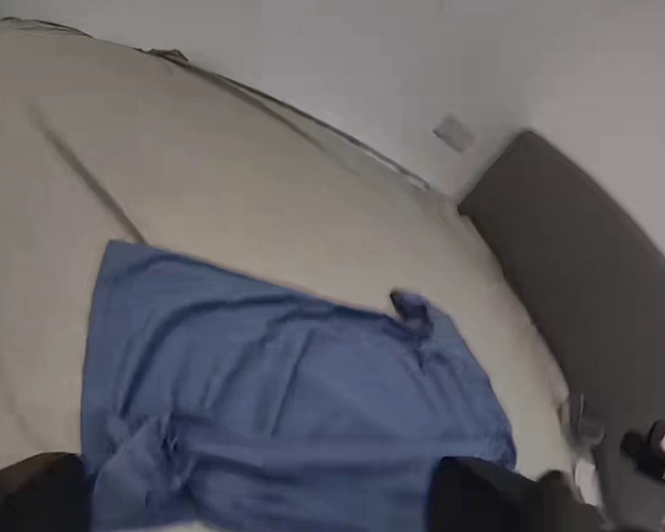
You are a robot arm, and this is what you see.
Q1. How far is point (47, 346) from where the picture was taken? Tell me briefly.
A1. The depth is 9.3 in.

Q2. Depth of point (192, 133) minus depth of point (84, 156)? Tell me briefly.
A2. Approximately 9.0 in.

Q3. how far away is point (0, 79) from the camera in this shot
Tell me briefly.
A3. Somewhere near 17.2 in.

Q4. What distance separates point (524, 246) from the camera? Tell me briefly.
A4. It's roughly 48.1 in from the lens.

Q5. point (538, 246) further than 20 in from cam
Return a boolean.
A5. True

Q6. What's the distance from my viewpoint to point (7, 118)? Tell me briefly.
A6. Around 15.0 in.

